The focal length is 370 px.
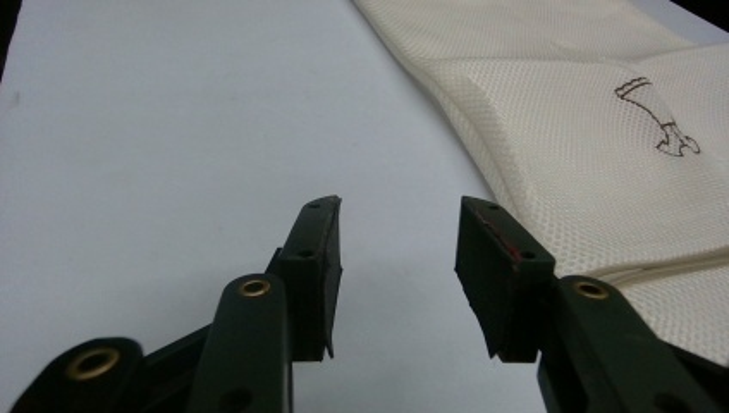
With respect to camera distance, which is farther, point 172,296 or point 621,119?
point 621,119

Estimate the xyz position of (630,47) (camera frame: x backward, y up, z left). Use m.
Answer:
(-0.379, 0.163, -0.272)

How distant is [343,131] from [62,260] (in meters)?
0.15

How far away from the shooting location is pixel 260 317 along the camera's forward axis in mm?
62

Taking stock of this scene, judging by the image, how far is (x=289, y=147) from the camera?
0.701 ft

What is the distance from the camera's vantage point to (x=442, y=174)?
0.22 metres

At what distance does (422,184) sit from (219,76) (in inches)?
5.85

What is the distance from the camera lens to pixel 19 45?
22.9cm

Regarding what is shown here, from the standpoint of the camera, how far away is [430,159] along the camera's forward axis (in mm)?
229

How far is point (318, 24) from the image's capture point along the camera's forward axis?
30.4 centimetres

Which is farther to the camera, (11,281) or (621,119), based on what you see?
(621,119)

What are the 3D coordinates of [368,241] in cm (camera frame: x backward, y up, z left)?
(-18.4, -1.7, -0.2)

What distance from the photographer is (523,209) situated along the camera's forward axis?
0.639 feet

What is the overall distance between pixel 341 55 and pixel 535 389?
0.806ft

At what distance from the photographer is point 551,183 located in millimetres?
217

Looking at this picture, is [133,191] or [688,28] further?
[688,28]

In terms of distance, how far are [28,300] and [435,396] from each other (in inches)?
6.33

